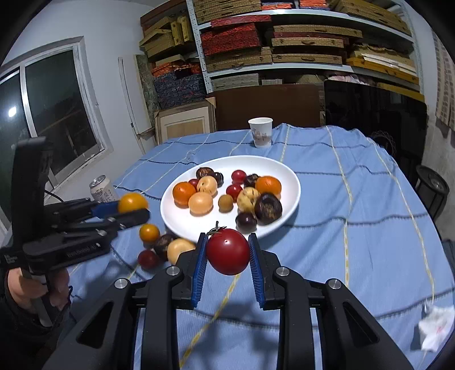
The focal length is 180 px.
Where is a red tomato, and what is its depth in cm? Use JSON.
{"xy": [228, 252], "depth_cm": 10.1}
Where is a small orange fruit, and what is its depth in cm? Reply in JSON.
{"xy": [149, 232], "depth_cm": 26.4}
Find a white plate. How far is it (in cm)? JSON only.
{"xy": [287, 176], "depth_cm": 32.4}
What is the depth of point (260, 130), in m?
0.478
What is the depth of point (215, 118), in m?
1.365
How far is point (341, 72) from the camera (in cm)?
85.8
